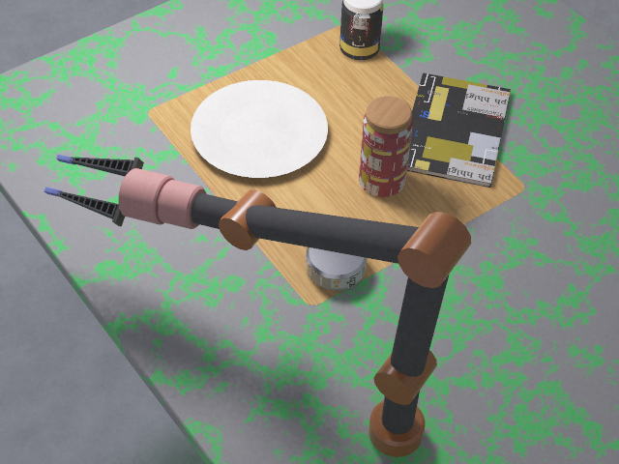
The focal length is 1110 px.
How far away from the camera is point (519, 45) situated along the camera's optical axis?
1.874 metres

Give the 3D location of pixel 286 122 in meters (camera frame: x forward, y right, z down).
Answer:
(1.742, -0.036, -0.172)

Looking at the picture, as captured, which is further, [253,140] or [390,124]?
[253,140]

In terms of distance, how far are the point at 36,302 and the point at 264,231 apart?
4.015 feet

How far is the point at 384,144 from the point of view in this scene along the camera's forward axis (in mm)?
1559

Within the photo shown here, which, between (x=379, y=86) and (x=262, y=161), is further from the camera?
(x=379, y=86)

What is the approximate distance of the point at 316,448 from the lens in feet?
4.547

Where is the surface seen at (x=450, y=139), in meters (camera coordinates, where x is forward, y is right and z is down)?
(1.716, 0.217, -0.142)

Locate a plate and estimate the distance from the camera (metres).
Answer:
(259, 129), 1.731 metres

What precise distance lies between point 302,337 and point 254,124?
0.404 metres

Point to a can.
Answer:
[334, 269]

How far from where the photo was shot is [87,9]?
119.47 inches

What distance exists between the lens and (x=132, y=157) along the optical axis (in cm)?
169.4

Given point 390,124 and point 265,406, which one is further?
point 390,124

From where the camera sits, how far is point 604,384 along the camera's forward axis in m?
1.454

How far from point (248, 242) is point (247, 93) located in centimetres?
47.1

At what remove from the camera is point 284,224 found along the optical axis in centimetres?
128.4

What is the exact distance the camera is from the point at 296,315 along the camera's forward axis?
1513 millimetres

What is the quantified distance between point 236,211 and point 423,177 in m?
0.416
